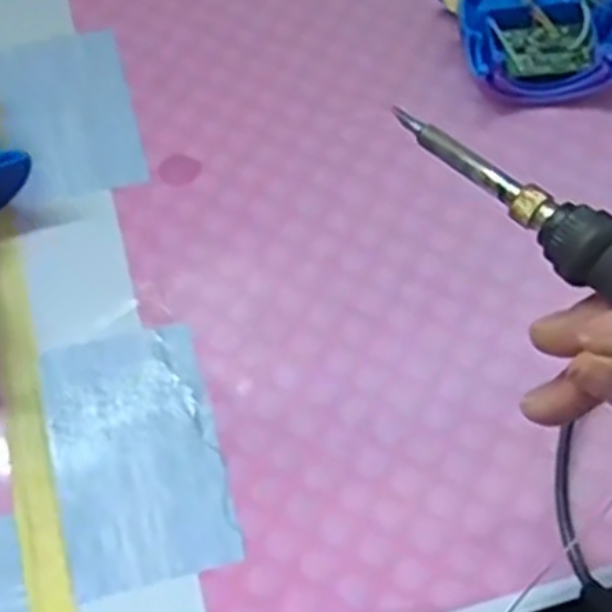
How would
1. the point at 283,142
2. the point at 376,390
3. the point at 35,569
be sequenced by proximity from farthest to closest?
the point at 283,142
the point at 376,390
the point at 35,569

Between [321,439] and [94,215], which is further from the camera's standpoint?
[94,215]

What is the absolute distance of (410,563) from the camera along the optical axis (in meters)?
0.373

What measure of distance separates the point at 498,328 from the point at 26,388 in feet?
0.684

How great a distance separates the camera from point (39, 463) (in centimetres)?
38.2

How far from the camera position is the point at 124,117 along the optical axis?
47.4 cm

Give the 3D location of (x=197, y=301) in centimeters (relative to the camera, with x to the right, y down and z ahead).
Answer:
(-4.9, -0.2, 42.0)

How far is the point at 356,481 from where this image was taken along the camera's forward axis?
0.389 meters

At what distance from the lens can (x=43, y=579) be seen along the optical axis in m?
0.361

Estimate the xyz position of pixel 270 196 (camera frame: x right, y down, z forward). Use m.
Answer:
(-0.017, -0.053, 0.451)

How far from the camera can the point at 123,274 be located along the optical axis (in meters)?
0.426

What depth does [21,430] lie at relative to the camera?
0.389 metres

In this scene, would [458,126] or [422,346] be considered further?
[458,126]

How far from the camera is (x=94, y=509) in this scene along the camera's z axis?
374 mm

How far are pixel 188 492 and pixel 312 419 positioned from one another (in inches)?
2.39

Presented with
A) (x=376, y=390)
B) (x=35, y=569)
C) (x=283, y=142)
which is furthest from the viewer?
(x=283, y=142)

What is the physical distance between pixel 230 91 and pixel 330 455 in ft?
0.664

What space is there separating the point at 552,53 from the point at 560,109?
0.030 metres

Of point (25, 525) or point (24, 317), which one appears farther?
point (24, 317)

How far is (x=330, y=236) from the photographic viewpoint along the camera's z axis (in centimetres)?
44.1

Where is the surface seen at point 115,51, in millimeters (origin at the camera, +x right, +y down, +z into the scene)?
(-103, -137, 494)

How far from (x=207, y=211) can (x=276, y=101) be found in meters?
0.077

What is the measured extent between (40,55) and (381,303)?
23.1 cm
